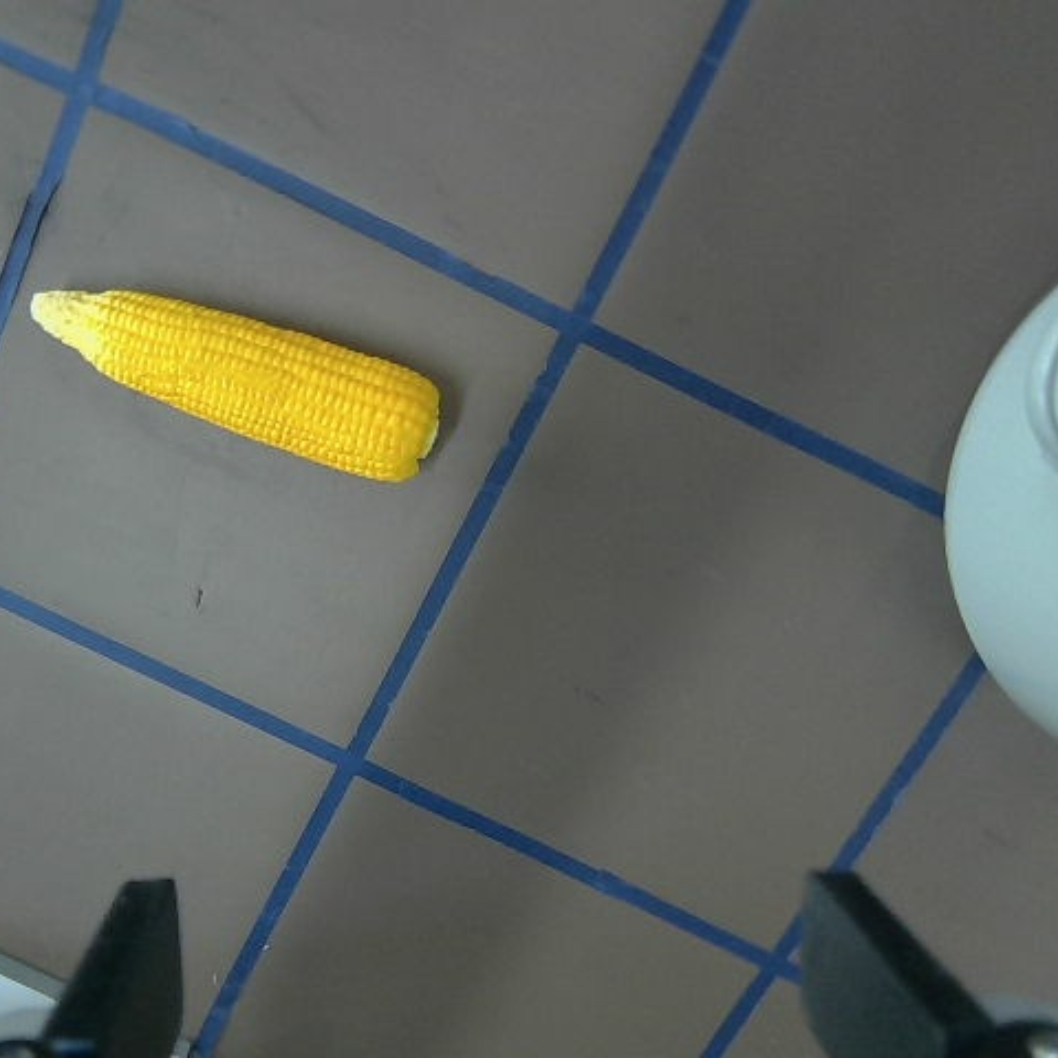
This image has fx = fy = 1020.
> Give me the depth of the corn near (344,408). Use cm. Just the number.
42.4
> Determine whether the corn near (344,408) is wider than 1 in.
yes
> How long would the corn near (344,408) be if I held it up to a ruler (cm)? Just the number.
18.3
